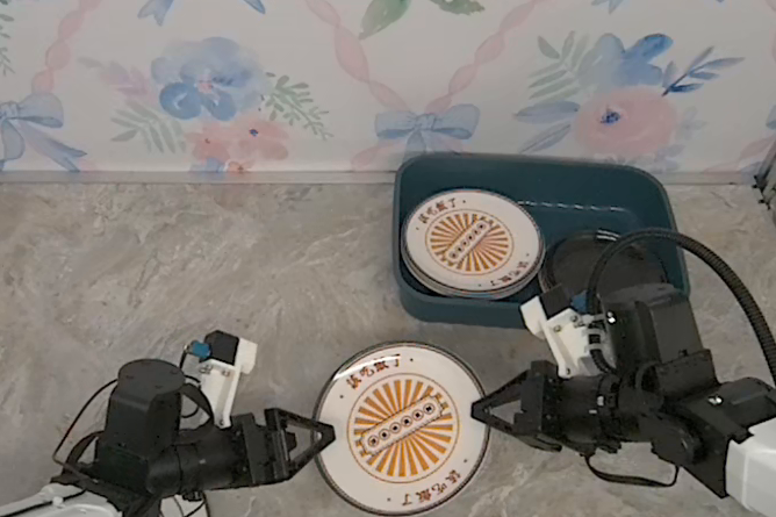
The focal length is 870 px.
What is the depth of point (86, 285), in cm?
111.4
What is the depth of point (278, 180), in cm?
124.0
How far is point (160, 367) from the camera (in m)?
0.744
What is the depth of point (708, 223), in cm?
118.9
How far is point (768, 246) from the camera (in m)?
1.164
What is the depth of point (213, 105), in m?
1.179
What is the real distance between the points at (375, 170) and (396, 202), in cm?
15.4
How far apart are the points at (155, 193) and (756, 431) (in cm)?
84.2
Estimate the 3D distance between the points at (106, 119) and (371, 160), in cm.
37.6
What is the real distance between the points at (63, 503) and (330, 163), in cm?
74.0
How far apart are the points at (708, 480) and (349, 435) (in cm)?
35.0
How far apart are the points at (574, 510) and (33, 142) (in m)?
0.859
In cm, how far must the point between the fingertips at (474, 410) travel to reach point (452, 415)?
2.4
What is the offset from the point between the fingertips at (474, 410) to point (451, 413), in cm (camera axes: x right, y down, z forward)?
-2.0, 0.5, 1.6
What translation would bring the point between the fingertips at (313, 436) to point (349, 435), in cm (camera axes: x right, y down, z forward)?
3.6, 0.0, 0.5
